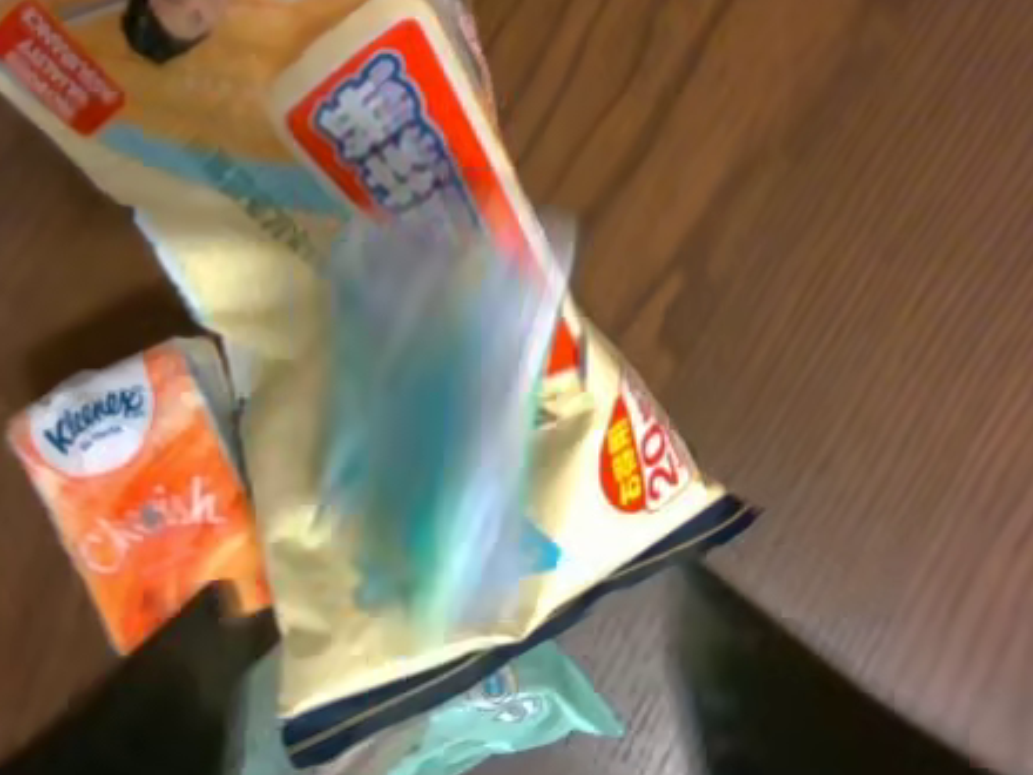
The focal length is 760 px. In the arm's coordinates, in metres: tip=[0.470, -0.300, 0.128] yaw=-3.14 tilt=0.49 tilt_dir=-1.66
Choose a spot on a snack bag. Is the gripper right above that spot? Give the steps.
Snack bag: at (280, 200)
Where the gripper would land: (420, 537)
Offset right in the image: about -0.035 m
Offset up in the image: about 0.080 m
Image right, in the arm's axes = (cos(yaw), sin(yaw)) = (cos(-3.14), sin(-3.14)) = (-1.000, -0.002)
Image up, in the arm's axes = (-sin(yaw), cos(yaw)) = (0.002, -1.000)
Move = offset right * image right + offset up * image up = -0.035 * (-1.000, -0.002) + 0.080 * (0.002, -1.000) = (0.035, -0.080) m
Target = tip + move = (0.470, -0.300) + (0.035, -0.080) = (0.505, -0.380) m
Length of the move = sqrt(0.035^2 + (-0.080)^2) = 0.087 m
Lined up (within 0.02 m)? 0.087 >= 0.02, so no
